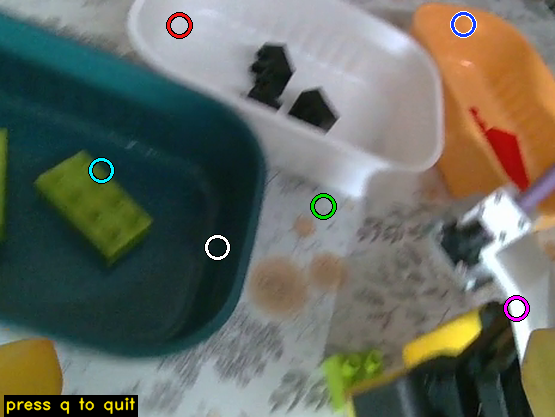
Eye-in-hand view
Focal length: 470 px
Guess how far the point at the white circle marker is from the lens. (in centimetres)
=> 30.2 centimeters.
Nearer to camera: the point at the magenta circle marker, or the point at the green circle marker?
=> The point at the magenta circle marker.
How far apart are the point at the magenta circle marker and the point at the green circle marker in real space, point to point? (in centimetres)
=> 18.8 centimeters.
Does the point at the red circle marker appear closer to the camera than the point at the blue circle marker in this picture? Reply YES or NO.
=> YES.
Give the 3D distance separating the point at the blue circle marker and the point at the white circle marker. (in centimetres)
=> 38.0 centimeters.
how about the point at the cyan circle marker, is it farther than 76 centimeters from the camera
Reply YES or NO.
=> NO.
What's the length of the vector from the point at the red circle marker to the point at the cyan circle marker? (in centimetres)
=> 16.2 centimeters.
